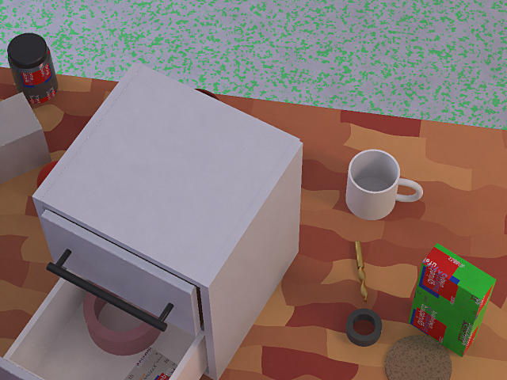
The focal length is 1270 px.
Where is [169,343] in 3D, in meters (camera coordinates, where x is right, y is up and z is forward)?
(-0.115, -0.210, 1.737)

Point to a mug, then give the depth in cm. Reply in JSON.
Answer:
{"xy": [376, 184], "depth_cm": 187.2}

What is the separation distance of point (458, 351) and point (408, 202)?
237 millimetres

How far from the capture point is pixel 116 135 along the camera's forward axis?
157.8 cm

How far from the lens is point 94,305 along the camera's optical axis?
1.719 metres

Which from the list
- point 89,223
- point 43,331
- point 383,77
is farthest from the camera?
point 383,77

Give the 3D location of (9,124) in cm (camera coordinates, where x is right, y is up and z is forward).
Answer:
(-35.1, 9.4, 182.9)

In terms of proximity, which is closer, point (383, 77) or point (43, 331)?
point (43, 331)

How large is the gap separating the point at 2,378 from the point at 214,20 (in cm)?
166.3

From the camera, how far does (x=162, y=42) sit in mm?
3111

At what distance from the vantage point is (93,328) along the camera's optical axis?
1.696 metres

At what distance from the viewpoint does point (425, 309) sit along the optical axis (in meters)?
1.700

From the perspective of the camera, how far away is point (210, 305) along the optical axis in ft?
4.969

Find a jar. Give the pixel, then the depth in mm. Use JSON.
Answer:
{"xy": [32, 67], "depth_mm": 1874}

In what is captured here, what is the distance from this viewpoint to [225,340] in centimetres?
165.9

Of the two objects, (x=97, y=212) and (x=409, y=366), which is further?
(x=409, y=366)

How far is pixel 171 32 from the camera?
3.125m

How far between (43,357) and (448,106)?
1.541 metres

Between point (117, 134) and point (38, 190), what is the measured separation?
4.78 inches
